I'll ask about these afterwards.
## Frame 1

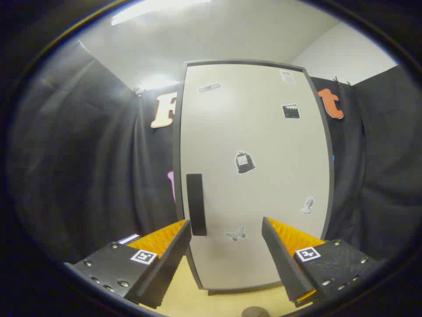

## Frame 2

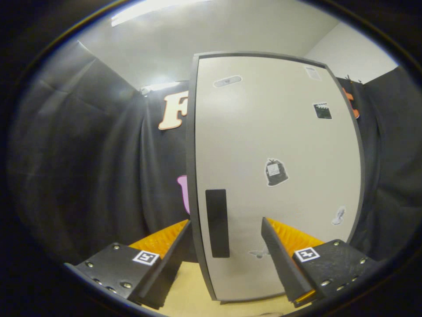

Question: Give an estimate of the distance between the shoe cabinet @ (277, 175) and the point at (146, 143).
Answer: 90.0 cm

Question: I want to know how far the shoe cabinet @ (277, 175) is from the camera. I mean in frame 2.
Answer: 20.9 cm

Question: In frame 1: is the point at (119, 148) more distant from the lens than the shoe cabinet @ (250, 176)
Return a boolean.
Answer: true

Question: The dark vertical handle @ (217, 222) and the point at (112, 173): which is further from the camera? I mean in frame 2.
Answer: the point at (112, 173)

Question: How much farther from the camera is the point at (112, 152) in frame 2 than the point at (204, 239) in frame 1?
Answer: 46.1 cm

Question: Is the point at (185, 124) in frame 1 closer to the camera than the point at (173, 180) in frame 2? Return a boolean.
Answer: true

